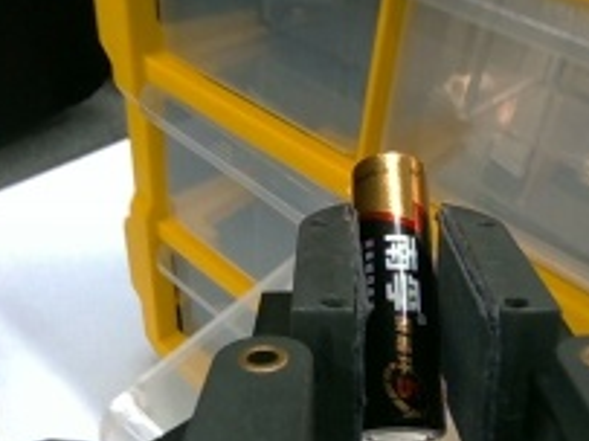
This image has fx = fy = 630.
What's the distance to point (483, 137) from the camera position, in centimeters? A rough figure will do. Estimated at 19 centimeters.
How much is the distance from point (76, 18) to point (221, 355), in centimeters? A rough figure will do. ~142 centimeters
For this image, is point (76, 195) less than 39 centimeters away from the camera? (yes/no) no
